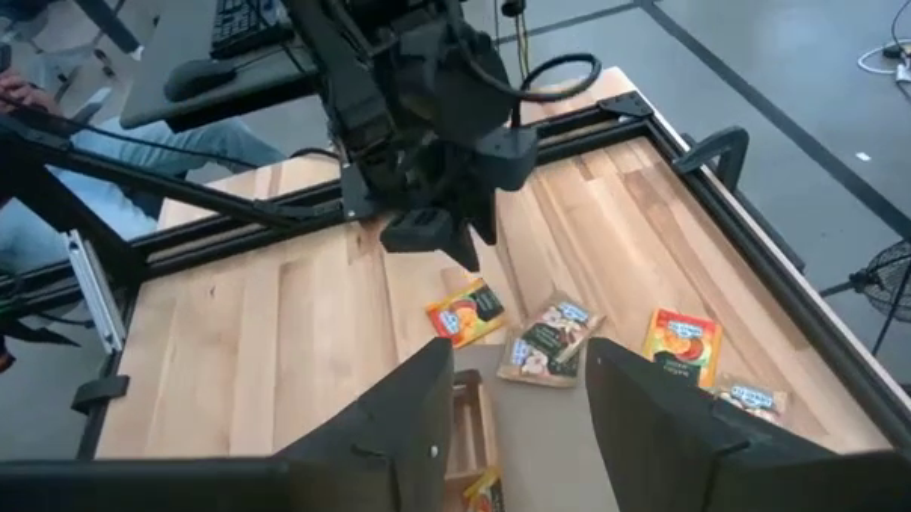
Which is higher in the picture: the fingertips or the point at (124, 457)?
The fingertips
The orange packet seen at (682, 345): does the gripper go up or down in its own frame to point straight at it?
Down
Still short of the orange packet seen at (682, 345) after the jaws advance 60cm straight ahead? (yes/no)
No
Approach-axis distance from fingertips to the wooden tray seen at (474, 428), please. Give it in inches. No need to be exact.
About 11in
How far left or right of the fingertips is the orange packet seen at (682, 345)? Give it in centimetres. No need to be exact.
Right 19cm
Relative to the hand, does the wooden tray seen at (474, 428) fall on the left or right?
Left
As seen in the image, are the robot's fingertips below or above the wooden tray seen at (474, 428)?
Above
